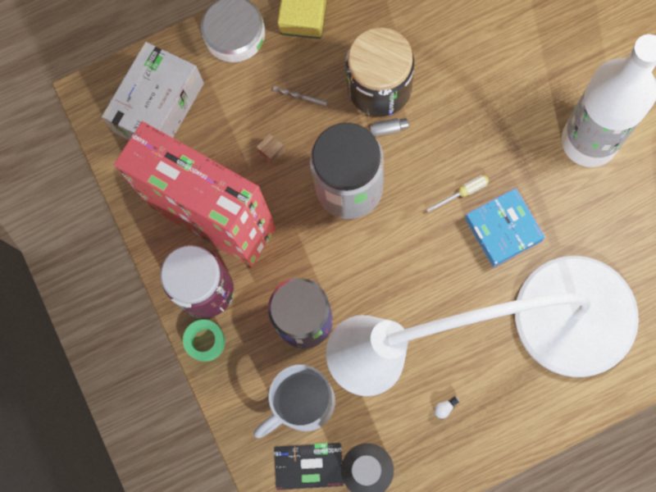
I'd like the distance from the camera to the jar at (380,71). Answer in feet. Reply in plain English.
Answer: It's roughly 4.2 ft from the lens.
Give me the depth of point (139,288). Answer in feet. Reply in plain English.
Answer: The depth is 6.4 ft.
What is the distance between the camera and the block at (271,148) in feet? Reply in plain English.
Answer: Roughly 4.4 ft.
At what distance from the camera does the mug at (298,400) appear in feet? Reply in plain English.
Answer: About 4.2 ft from the camera.
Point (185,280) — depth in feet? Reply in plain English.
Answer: Maybe 4.0 ft.
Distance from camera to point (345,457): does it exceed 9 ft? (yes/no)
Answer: no
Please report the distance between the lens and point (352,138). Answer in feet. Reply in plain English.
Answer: I'd say 4.0 ft.
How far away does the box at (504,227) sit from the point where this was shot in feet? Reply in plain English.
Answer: 4.3 ft from the camera.
